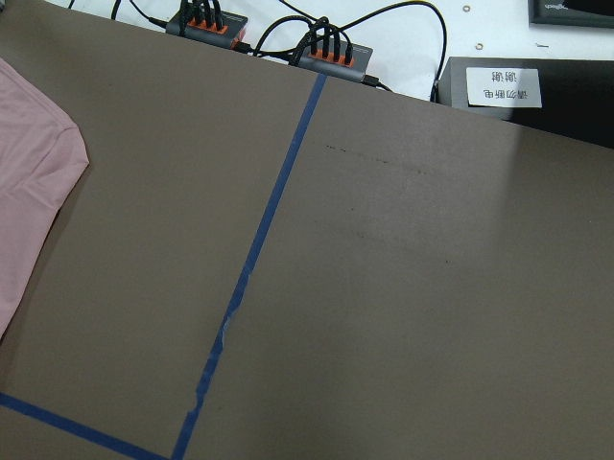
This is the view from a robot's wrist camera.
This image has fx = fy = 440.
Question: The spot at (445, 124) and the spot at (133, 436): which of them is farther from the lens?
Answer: The spot at (445, 124) sits farther back.

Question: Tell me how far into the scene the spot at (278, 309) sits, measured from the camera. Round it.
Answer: It's 0.41 metres away.

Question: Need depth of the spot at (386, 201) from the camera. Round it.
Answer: Looks like 0.43 metres.

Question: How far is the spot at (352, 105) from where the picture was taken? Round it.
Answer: Maybe 0.46 metres.

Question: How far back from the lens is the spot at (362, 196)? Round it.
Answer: Somewhere near 0.44 metres.

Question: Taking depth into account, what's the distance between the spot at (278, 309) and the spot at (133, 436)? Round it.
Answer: It's about 0.16 metres.

